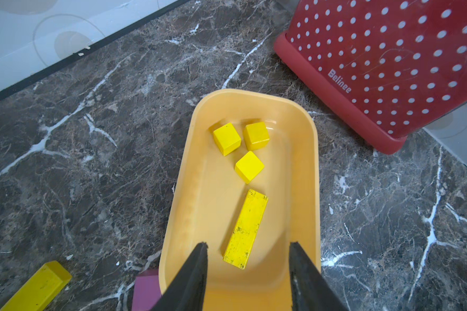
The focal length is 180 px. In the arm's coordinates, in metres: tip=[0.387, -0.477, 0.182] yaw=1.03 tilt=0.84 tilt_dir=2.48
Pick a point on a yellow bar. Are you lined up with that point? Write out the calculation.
Yellow bar: pixel (245, 228)
Where the gripper would land if it went straight down: (232, 236)
Offset right in the image ≈ 0.016 m
Offset up in the image ≈ 0.010 m
Image right, in the arm's axes = (cos(yaw), sin(yaw)) = (cos(1.03), sin(1.03)) = (0.515, 0.857)
Image up, in the arm's axes = (-sin(yaw), cos(yaw)) = (-0.857, 0.515)
Move = offset right × image right + offset up × image up = 0.016 × (0.515, 0.857) + 0.010 × (-0.857, 0.515) = (0.000, 0.019) m
New position = tip + move = (0.387, -0.477) + (0.000, 0.019) = (0.387, -0.458) m
Distance to move = √(0.000² + 0.019²) = 0.019 m
Lined up (within 0.02 m)? 0.019 < 0.02, so yes
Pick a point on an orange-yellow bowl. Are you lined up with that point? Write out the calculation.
Orange-yellow bowl: pixel (300, 186)
Where the gripper would land if it went straight down: (232, 236)
Offset right in the image ≈ 0.093 m
Offset up in the image ≈ 0.061 m
Image right, in the arm's axes = (cos(yaw), sin(yaw)) = (cos(1.03), sin(1.03)) = (0.515, 0.857)
Image up, in the arm's axes = (-sin(yaw), cos(yaw)) = (-0.857, 0.515)
Move = offset right × image right + offset up × image up = 0.093 × (0.515, 0.857) + 0.061 × (-0.857, 0.515) = (-0.004, 0.111) m
New position = tip + move = (0.387, -0.477) + (-0.004, 0.111) = (0.383, -0.366) m
Distance to move = √((-0.004)² + 0.111²) = 0.111 m
Lined up (within 0.02 m)? 0.111 ≥ 0.02, so no
